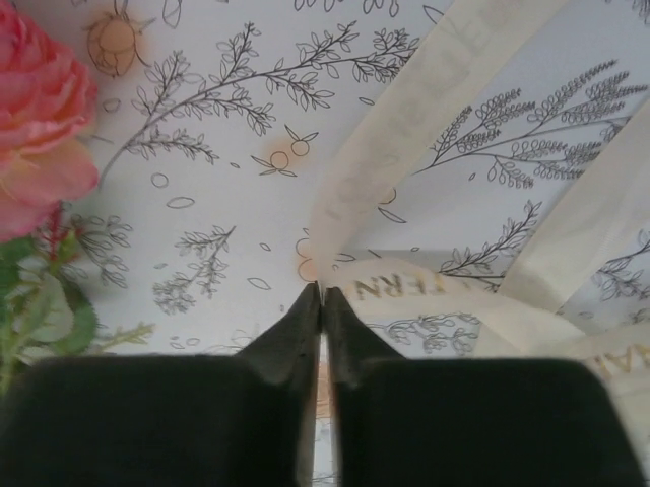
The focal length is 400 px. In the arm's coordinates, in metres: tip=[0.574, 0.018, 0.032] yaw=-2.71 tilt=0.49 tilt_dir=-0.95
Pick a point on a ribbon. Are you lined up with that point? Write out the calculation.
Ribbon: at (406, 122)
Going straight down, the gripper lands at: (326, 274)
Error right in the image ≈ 0.028 m
Error up in the image ≈ 0.061 m
Image right, in the arm's axes = (cos(yaw), sin(yaw)) = (cos(-2.71), sin(-2.71)) = (-0.908, -0.418)
Image up, in the arm's axes = (-sin(yaw), cos(yaw)) = (0.418, -0.908)
Move = error right × image right + error up × image up = 0.028 × (-0.908, -0.418) + 0.061 × (0.418, -0.908) = (0.000, -0.067) m
Goal = tip + move = (0.574, 0.018) + (0.000, -0.067) = (0.574, -0.049) m
Length of the move = √(0.000² + (-0.067)²) = 0.067 m
Lined up (within 0.02 m)? 0.067 ≥ 0.02, so no
